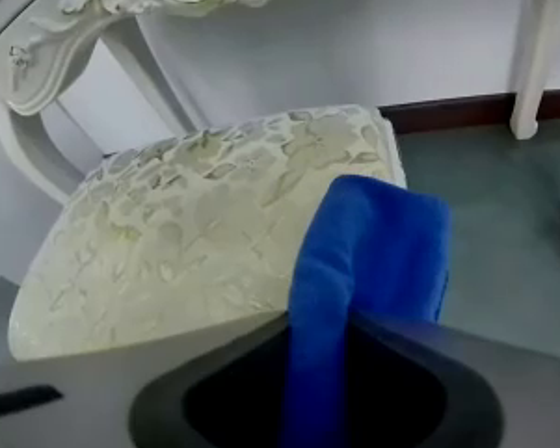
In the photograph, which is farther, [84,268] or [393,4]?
[393,4]

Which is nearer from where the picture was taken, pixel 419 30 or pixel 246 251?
pixel 246 251

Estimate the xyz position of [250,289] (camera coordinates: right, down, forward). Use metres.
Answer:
(-0.015, 0.033, 0.145)

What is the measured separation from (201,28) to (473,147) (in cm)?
76.1

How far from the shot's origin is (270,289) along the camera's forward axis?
0.462 ft

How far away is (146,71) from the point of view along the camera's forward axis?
1.934 ft

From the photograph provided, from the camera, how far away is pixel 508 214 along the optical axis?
50.5 centimetres

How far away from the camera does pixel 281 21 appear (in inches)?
20.80

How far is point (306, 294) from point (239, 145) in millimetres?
150

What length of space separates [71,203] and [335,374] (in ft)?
1.002

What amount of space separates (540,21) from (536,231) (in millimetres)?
441

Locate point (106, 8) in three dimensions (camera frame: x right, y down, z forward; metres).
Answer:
(-0.149, -0.167, 0.174)

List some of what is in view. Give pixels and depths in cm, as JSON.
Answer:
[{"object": "blue cloth", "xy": [335, 337], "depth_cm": 9.9}, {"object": "cushioned seat", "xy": [213, 225], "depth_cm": 17.8}]

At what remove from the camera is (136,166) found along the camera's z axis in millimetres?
261

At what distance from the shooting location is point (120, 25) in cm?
48.6

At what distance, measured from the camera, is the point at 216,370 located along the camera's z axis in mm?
72

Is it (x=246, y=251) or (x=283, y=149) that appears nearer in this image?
(x=246, y=251)

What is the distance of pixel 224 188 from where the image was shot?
0.194 metres
